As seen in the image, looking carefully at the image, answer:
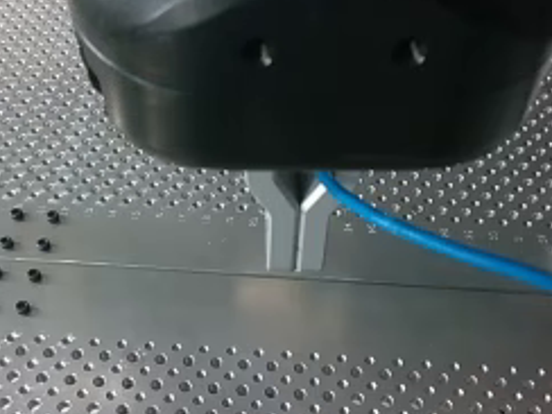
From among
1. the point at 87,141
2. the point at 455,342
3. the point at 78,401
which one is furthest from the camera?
the point at 87,141

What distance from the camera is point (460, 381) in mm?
489

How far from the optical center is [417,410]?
472mm

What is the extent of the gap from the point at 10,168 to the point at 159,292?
0.194 meters

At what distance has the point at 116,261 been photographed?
1.777 ft

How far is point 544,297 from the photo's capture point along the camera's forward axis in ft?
1.778

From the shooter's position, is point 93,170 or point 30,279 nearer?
point 30,279

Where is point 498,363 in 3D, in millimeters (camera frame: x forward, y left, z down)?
(502, -160, 112)

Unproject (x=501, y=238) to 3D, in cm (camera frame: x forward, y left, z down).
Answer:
(57.9, -18.6, 2.6)

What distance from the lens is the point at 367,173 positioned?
2.046 feet

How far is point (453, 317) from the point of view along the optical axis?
1.720ft

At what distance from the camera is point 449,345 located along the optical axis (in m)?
0.509

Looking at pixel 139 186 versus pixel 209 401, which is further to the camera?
pixel 139 186

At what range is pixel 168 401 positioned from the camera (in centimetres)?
46.9

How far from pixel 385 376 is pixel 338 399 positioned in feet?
0.137

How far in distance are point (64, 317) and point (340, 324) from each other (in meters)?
0.206

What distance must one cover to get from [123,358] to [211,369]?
0.209ft

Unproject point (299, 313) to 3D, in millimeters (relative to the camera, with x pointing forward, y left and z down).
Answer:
(519, -18, 80)

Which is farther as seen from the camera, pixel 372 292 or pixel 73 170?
pixel 73 170

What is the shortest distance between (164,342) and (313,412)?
0.118 metres

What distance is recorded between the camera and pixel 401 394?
47.9 cm

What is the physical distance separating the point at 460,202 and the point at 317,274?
0.151 meters

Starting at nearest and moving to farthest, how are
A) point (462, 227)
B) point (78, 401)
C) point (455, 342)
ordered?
point (78, 401) < point (455, 342) < point (462, 227)
